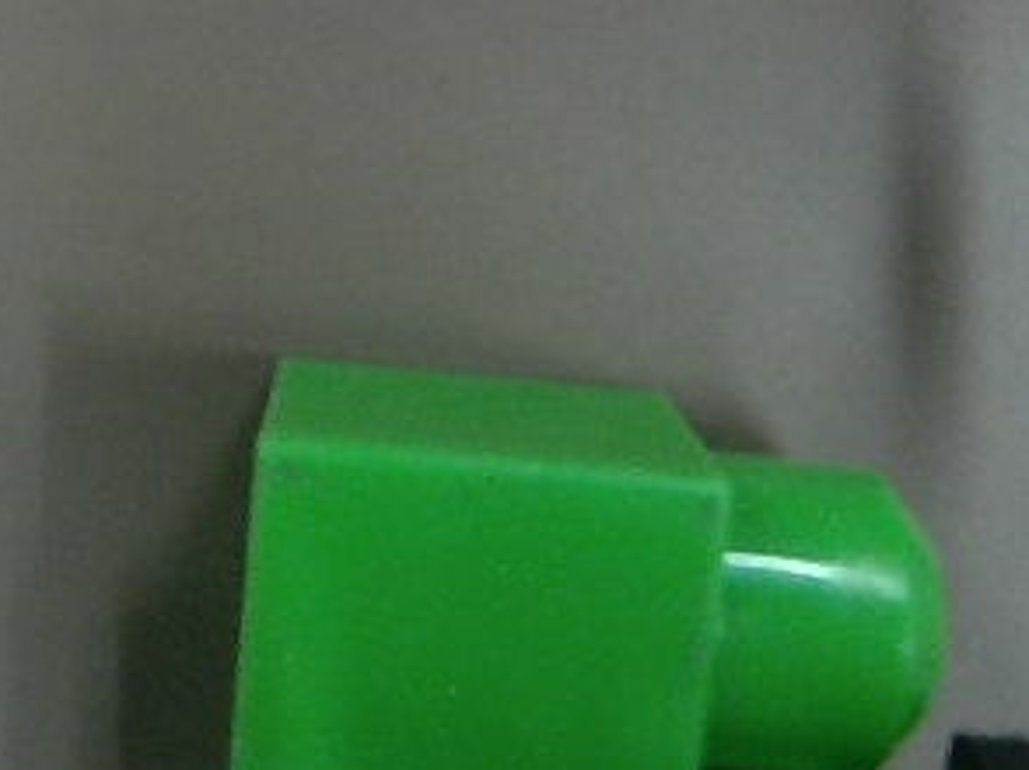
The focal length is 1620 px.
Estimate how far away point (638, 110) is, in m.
0.15
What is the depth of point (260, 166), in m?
0.16
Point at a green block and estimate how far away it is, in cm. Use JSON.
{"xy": [530, 614], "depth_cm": 12.6}
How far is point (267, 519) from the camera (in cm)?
12.6
